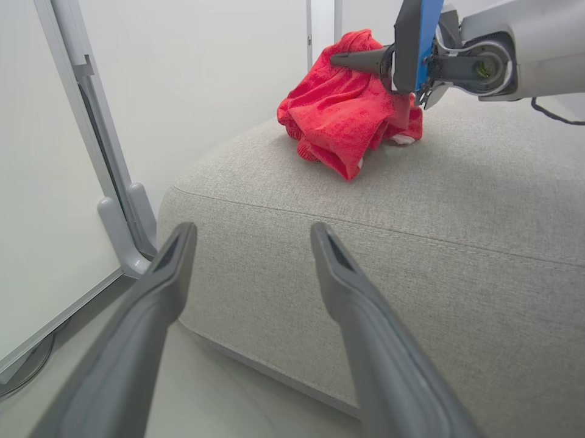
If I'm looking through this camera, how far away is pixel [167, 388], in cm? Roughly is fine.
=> 49 cm
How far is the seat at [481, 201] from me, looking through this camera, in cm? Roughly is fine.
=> 26 cm
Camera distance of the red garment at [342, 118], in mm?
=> 277 mm
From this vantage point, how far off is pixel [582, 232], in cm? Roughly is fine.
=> 23 cm
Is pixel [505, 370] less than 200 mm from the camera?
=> No
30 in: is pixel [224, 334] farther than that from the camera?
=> No
